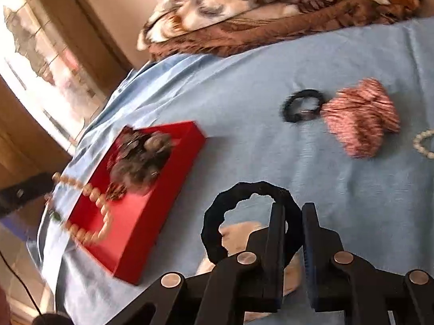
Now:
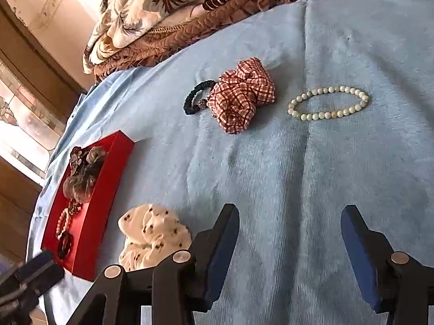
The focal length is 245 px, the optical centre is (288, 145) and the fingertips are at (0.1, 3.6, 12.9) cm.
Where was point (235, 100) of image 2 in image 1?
[364, 123]
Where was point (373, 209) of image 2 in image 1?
out of view
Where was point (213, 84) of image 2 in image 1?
[321, 95]
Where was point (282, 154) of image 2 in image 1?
[412, 191]
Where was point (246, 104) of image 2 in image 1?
[377, 130]
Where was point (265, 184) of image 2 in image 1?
[395, 221]
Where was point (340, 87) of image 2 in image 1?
out of view
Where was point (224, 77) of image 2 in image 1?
[345, 93]
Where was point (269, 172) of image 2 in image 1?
[399, 208]
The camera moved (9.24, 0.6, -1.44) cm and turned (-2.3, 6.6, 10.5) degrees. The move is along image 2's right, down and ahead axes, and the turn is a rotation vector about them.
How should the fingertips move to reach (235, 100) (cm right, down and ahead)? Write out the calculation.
Match in image 1: (364, 123)
Lens distortion: small
Without the rotation = (364, 123) rotated by (2.3, -6.6, -10.5) degrees = (328, 103)
Shift in x = 328 - 235 = 93 px
Pixels from centre = 328 - 288 = 40 px
Depth = (focal length * move right - pixels from centre * move ahead) / shift = (245 * 9.24 - 40 * (-1.44)) / 93 = (2263.8 - (-57.6)) / 93 = 2321.4 / 93 = 25.0 cm
Right of the camera ~ -5.6 cm
Down from the camera ~ -4.7 cm
From the fingertips = (right, down, depth) - fingertips = (-5.6, -4.7, 25.0) - (0.1, 3.6, 12.9) = (-5.7, -8.3, 12.1) cm
Between the fingers? no
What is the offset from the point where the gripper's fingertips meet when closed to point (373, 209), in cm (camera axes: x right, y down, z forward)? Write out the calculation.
Match in image 1: out of view, so can't triangulate
Depth by eye ~ 15.3 cm
Right of the camera ~ 5.7 cm
Down from the camera ~ 4.3 cm
From the fingertips = (right, down, depth) - fingertips = (5.7, 4.3, 15.3) - (0.1, 3.6, 12.9) = (5.6, 0.7, 2.4) cm
Between the fingers? no
